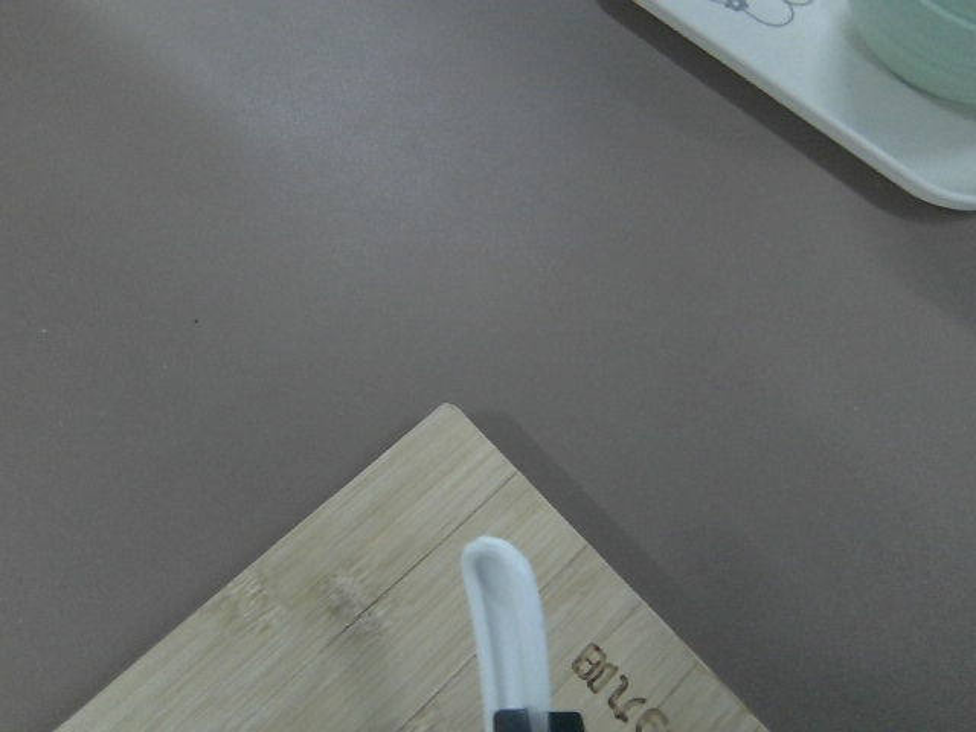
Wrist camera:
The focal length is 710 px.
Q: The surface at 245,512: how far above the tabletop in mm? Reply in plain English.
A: Its height is 0 mm.
